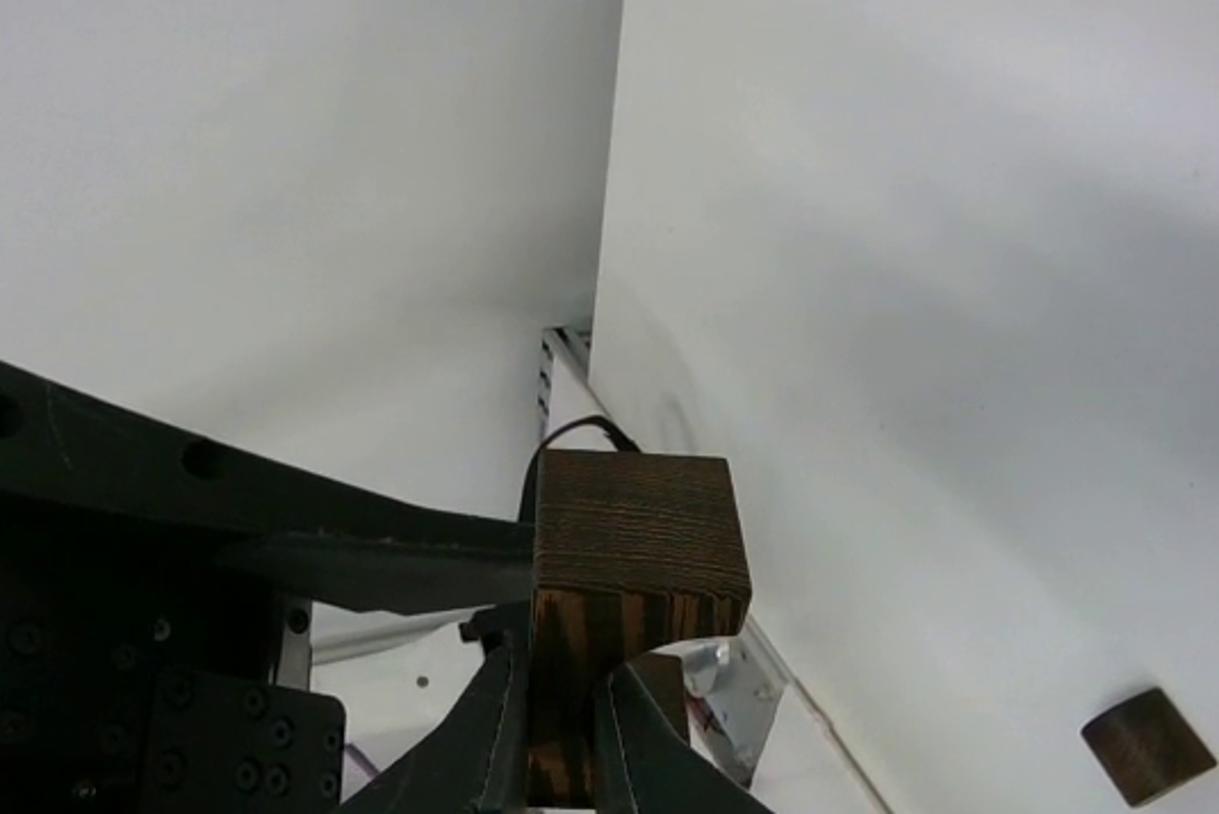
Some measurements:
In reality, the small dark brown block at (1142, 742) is 30 millimeters wide.
